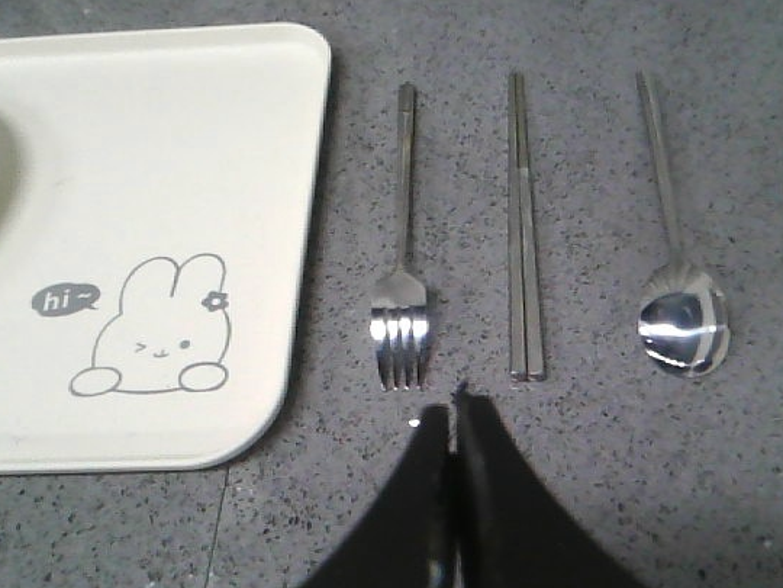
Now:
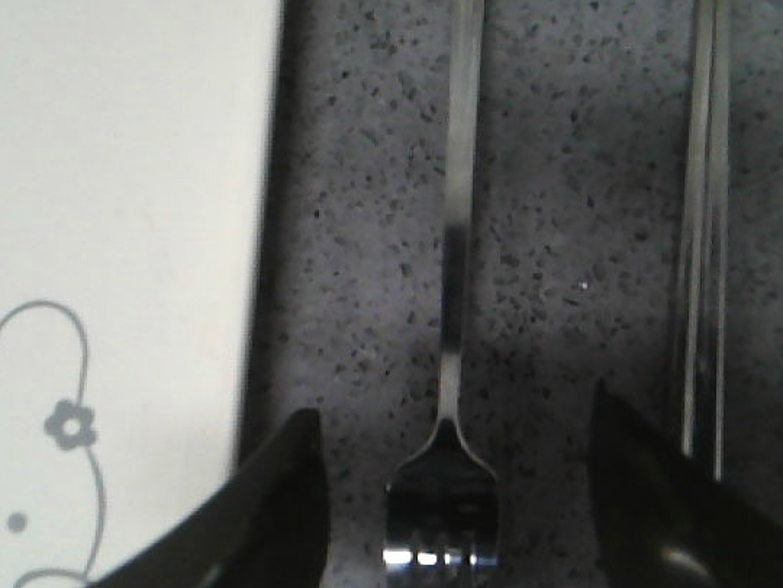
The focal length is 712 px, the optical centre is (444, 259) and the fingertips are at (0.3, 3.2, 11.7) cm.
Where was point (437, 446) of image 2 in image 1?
[395, 274]
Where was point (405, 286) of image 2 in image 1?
[380, 234]
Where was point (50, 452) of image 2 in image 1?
[204, 313]
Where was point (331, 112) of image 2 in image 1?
[344, 173]
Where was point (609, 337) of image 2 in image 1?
[481, 243]
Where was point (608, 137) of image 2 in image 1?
[474, 169]
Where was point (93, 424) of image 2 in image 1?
[226, 299]
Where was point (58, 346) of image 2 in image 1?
[211, 270]
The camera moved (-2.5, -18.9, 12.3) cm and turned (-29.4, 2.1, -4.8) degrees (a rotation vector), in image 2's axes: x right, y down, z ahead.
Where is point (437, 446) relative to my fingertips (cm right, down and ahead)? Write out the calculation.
In image 1: (395, 274)
Lens distortion: small
Corrected for the turn = (395, 274) rotated by (29.4, -2.1, 4.8) degrees = (375, -129)
Disparity in y = -129 - 446 = -575 px
Pixels from centre = -129 - 259 = -388 px
Depth = (focal length * move down - pixels from centre * move ahead) / disparity = (712 * (-18.9) - (-388) * 12.3) / (-575) = (-13456.8 - (-4772.4)) / (-575) = -8684.4 / (-575) = 15.1 cm
Right of the camera = (x - centre x) * depth / focal length = (437 - 444) * 15.1 / 712 = -0.1 cm
Down from the camera = (y - centre y) * depth / focal length = (446 - 259) * 15.1 / 712 = 4.0 cm
Offset = (right, down, depth) - fingertips = (-0.1, 4.0, 15.1) - (0.3, 3.2, 11.7) = (-0.4, 0.8, 3.4) cm
Between the fingers? no
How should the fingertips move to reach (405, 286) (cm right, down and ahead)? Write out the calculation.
In image 1: (380, 234)
Lens distortion: small
Corrected for the turn = (380, 234) rotated by (29.4, -2.1, 4.8) degrees = (360, -185)
Disparity in y = -185 - 286 = -471 px
Pixels from centre = -185 - 259 = -444 px
Depth = (focal length * move down - pixels from centre * move ahead) / disparity = (712 * (-18.9) - (-444) * 12.3) / (-471) = (-13456.8 - (-5461.2)) / (-471) = -7995.6 / (-471) = 17.0 cm
Right of the camera = (x - centre x) * depth / focal length = (405 - 444) * 17.0 / 712 = -0.9 cm
Down from the camera = (y - centre y) * depth / focal length = (286 - 259) * 17.0 / 712 = 0.6 cm
Offset = (right, down, depth) - fingertips = (-0.9, 0.6, 17.0) - (0.3, 3.2, 11.7) = (-1.2, -2.6, 5.3) cm
Between the fingers? no
